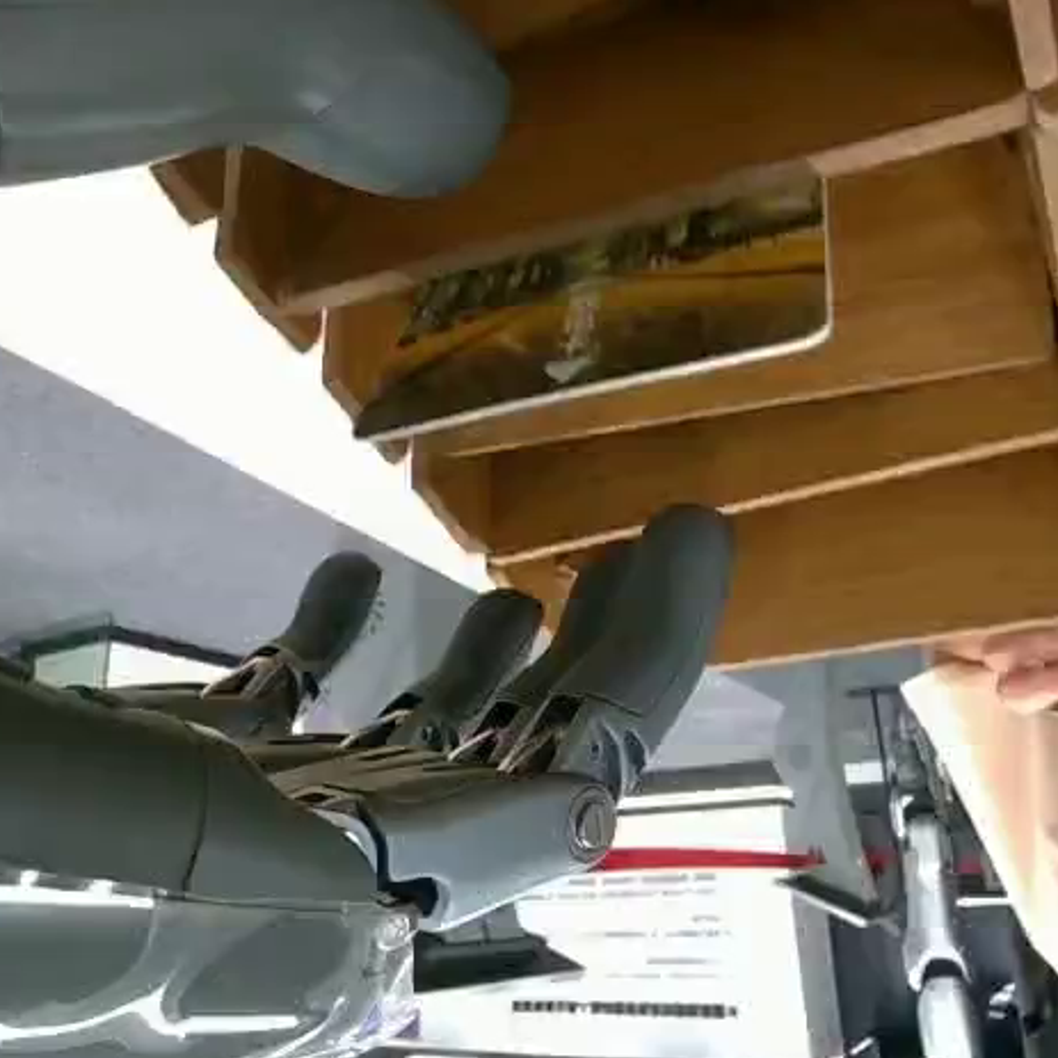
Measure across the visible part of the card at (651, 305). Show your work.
Physical span ≈ 5.1 cm
Endpoints: (396, 373), (825, 259)
Span in pixels = √((825 − 396)² + (373 − 259)²) = 444 px
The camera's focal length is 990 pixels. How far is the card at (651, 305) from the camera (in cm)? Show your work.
Depth = focal length × physical span / span in pixels = 990 × 5.1 / 444 = 11.4 cm
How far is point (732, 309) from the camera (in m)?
0.106
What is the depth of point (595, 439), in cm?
18.0
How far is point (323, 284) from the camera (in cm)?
14.3
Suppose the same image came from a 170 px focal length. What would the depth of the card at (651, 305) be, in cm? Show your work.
Depth = focal length × physical span / span in pixels = 170 × 5.1 / 444 = 2.0 cm
